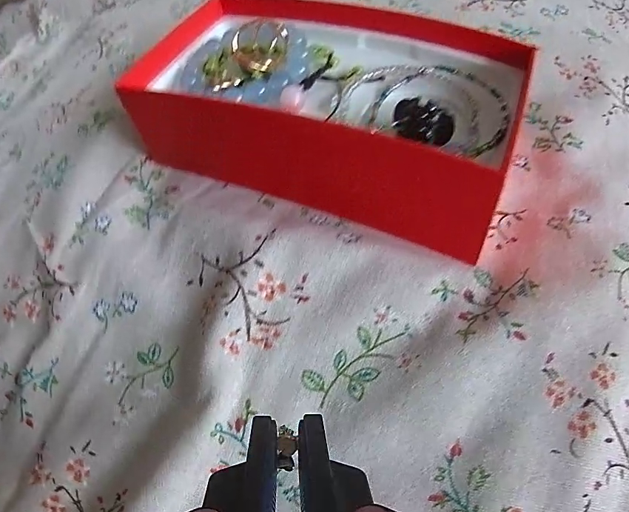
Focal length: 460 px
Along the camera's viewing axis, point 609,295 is 15.8 cm out.
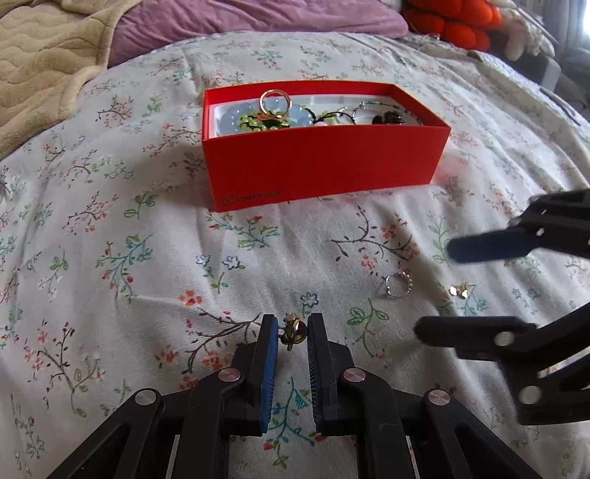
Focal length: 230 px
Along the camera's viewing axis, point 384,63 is 36.3 cm out.
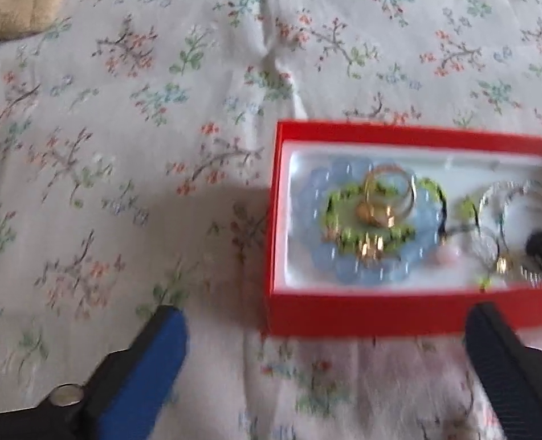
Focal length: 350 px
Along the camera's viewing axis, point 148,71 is 30.8 cm out.
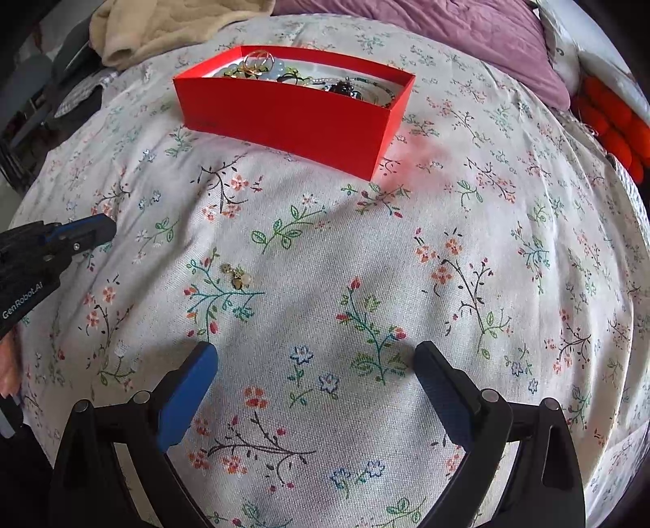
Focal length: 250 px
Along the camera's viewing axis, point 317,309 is 11.9 cm out.
